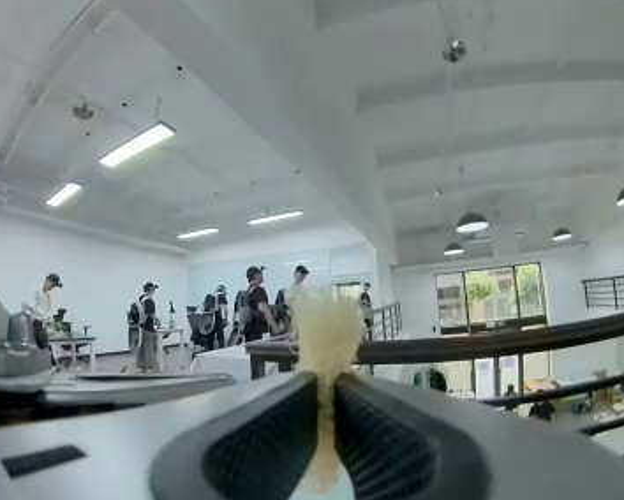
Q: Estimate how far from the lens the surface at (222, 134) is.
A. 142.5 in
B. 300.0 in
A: A
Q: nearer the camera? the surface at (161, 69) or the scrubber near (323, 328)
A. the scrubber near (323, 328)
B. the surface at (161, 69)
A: A
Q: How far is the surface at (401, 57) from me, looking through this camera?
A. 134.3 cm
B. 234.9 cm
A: B
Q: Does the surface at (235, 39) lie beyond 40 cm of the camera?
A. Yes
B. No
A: A
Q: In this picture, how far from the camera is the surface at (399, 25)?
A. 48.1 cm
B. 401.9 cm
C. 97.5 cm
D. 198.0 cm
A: D
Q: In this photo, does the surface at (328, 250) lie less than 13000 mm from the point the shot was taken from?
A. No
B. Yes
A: B
